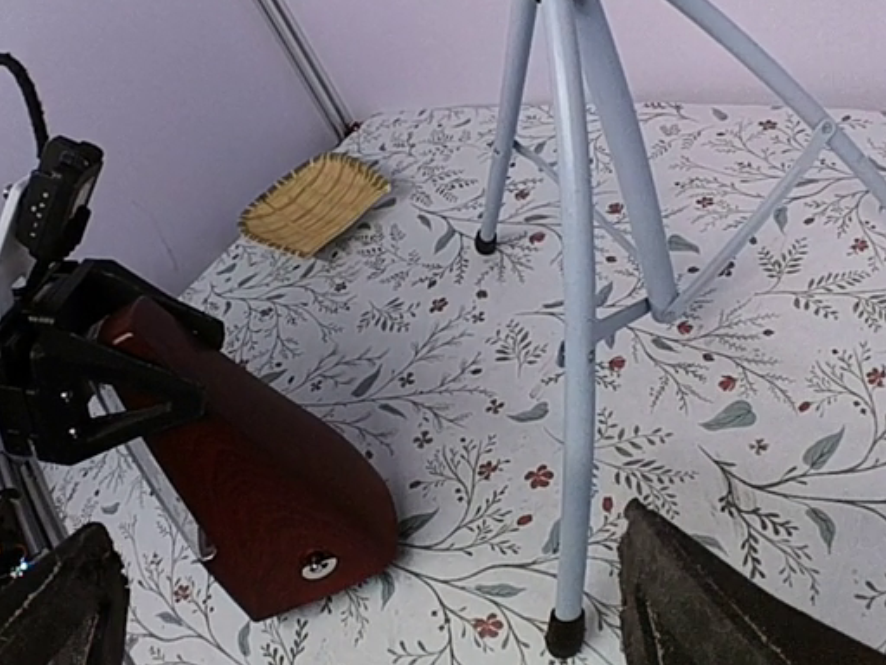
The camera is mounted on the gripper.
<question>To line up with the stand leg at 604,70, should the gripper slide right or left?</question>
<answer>Right.</answer>
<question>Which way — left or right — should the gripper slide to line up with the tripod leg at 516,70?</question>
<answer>Right.</answer>
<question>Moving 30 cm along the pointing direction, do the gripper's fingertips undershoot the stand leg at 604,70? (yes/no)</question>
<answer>No.</answer>
